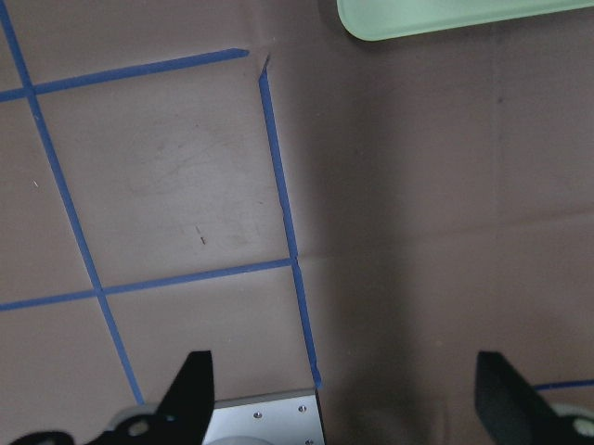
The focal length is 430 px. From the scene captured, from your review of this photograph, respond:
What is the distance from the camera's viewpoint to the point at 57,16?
40.4 centimetres

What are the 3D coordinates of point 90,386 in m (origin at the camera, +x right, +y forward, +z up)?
(-0.272, 0.552, -0.212)

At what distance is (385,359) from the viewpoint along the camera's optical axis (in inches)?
21.90

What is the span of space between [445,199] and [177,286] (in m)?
0.325

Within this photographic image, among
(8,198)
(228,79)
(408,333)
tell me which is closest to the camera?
(228,79)

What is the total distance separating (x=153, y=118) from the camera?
1.442 ft

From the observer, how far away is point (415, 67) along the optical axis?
0.434 meters

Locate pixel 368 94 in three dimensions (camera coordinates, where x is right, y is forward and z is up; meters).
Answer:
(0.069, 0.441, 0.131)

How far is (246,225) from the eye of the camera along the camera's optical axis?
0.485 metres

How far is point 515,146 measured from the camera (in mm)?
466

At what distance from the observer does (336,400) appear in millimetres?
576

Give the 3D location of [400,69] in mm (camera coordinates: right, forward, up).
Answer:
(101, 434, 155)

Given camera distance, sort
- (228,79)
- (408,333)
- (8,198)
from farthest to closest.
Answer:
(408,333) > (8,198) > (228,79)

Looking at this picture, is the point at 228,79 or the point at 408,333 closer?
the point at 228,79

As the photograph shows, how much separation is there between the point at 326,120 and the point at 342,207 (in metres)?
0.097

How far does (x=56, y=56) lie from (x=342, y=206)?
1.070 ft

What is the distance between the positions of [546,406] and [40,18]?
490 millimetres

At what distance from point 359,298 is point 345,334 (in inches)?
2.08

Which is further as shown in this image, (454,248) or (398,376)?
(398,376)

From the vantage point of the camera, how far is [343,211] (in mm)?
484

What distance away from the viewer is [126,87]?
42.8 centimetres

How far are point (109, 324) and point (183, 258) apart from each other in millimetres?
131
